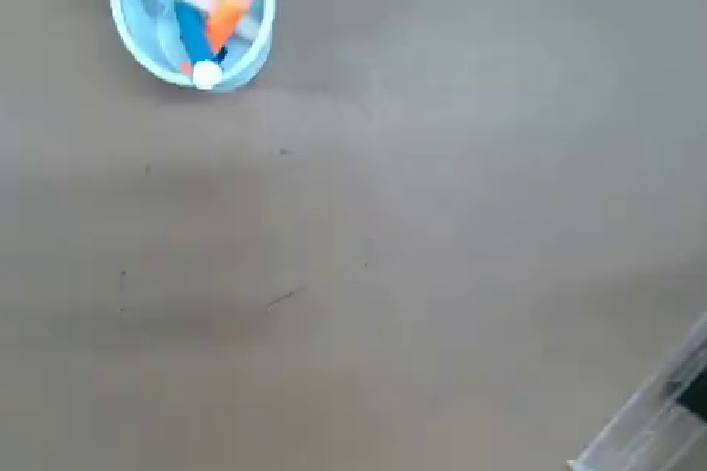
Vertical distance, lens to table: 46.3 centimeters
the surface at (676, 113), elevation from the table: 0.0 centimeters
